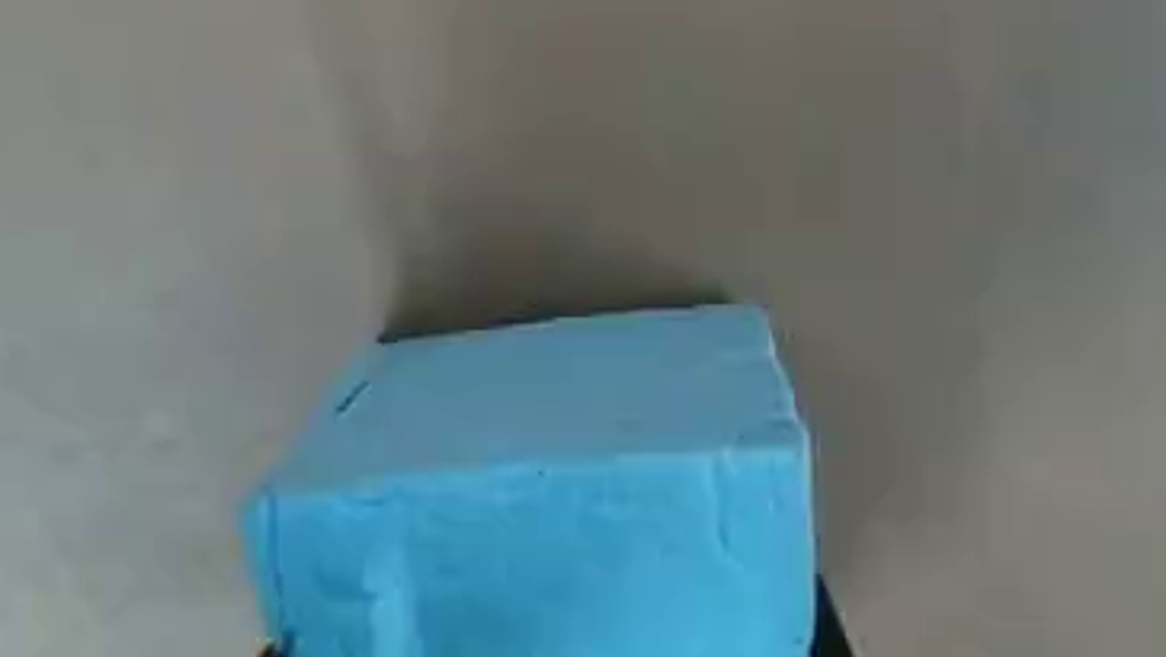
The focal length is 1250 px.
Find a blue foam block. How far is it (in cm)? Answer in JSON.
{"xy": [530, 543], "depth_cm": 12.2}
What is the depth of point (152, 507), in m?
0.19
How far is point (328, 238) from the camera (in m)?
0.18
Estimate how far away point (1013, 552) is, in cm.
19.4
